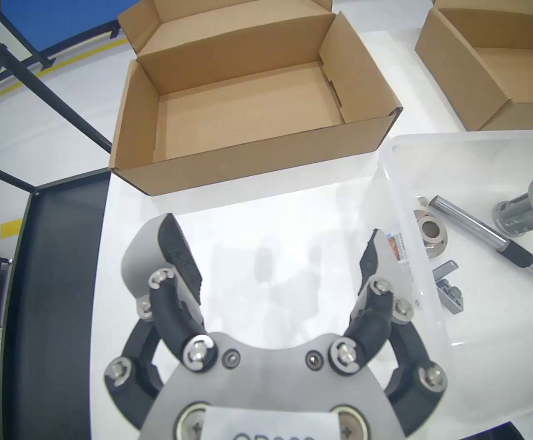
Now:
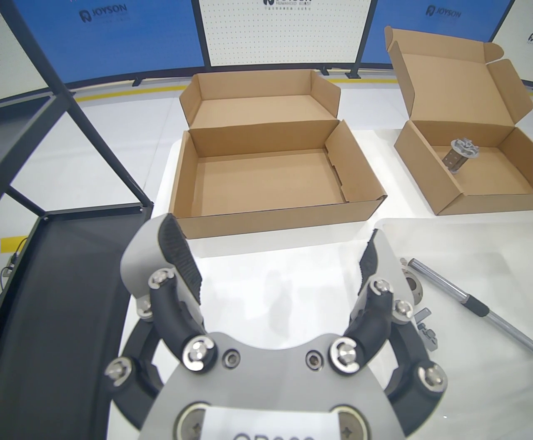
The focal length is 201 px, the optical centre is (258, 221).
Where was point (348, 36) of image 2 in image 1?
out of view
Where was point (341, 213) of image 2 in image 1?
[337, 141]
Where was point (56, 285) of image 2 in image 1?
[52, 258]
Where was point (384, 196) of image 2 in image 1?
[399, 108]
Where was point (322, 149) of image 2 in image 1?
[317, 62]
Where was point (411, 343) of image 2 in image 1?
on the gripper
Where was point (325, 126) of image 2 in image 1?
[316, 25]
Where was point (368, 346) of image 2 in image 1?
on the gripper
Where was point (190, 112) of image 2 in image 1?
[139, 37]
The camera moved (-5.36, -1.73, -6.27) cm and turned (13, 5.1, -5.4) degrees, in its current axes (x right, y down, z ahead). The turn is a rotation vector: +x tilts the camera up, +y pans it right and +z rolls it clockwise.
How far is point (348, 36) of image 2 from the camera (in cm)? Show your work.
Match in image 1: out of view, so can't triangulate
Depth ≈ 154.6 cm
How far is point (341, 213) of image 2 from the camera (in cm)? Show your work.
Match in image 1: (337, 141)
Lens distortion: small
With the camera's turn undone = (337, 141) rotated by (-13, -5.1, 5.4) degrees = (318, 198)
Shift in x = 318 - 341 = -23 px
Pixels from centre = 318 - 258 = 60 px
Depth = (focal length × move right - pixels from centre × move ahead) / shift = (201 × (-5.36) - 60 × (-6.27)) / (-23) = (-1077.36 - (-376.2)) / (-23) = -701.16 / (-23) = 30.5 cm
